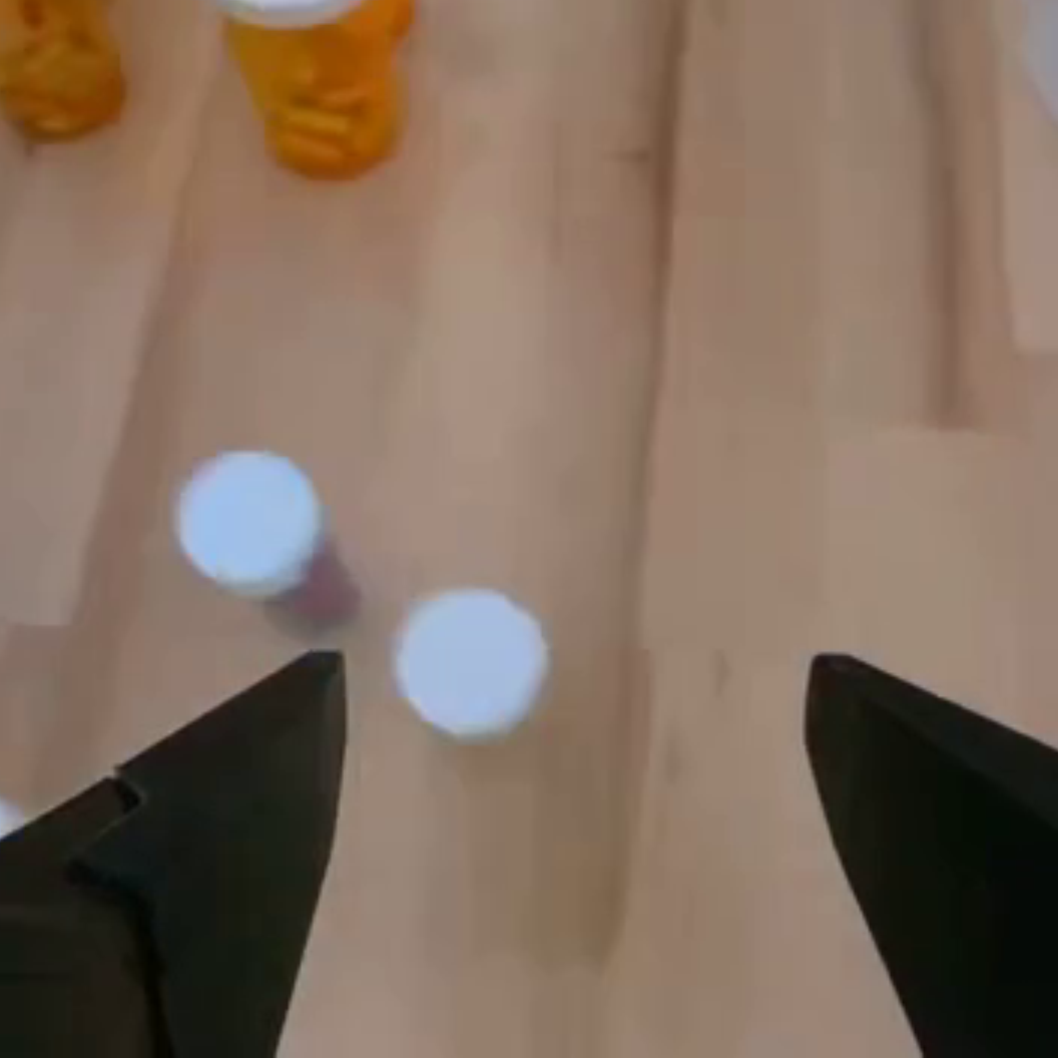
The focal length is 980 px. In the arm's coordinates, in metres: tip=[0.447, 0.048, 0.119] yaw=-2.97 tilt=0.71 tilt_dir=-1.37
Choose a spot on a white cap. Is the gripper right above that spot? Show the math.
White cap: at (467, 653)
Where the gripper would land: (553, 789)
Error right in the picture ≈ -0.017 m
Error up in the picture ≈ 0.018 m
Picture right, in the arm's axes = (cos(yaw), sin(yaw)) = (cos(-2.97), sin(-2.97)) = (-0.985, -0.171)
Picture up, in the arm's axes = (-sin(yaw), cos(yaw)) = (0.171, -0.985)
Move = error right · picture right + error up · picture up = -0.017 · (-0.985, -0.171) + 0.018 · (0.171, -0.985) = (0.020, -0.015) m
Goal = tip + move = (0.447, 0.048) + (0.020, -0.015) = (0.467, 0.033) m
Length of the move = √(0.020² + (-0.015)²) = 0.025 m
Lined up (within 0.02 m)? 0.025 ≥ 0.02, so no
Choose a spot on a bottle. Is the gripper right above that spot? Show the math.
Bottle: at (28, 25)
Where the gripper would land: (553, 789)
Error right in the picture ≈ -0.133 m
Error up in the picture ≈ 0.182 m
Picture right, in the arm's axes = (cos(yaw), sin(yaw)) = (cos(-2.97), sin(-2.97)) = (-0.985, -0.171)
Picture up, in the arm's axes = (-sin(yaw), cos(yaw)) = (0.171, -0.985)
Move = error right · picture right + error up · picture up = -0.133 · (-0.985, -0.171) + 0.182 · (0.171, -0.985) = (0.162, -0.157) m
Goal = tip + move = (0.447, 0.048) + (0.162, -0.157) = (0.609, -0.109) m
Length of the move = √(0.162² + (-0.157)²) = 0.226 m
Lined up (within 0.02 m)? 0.226 ≥ 0.02, so no
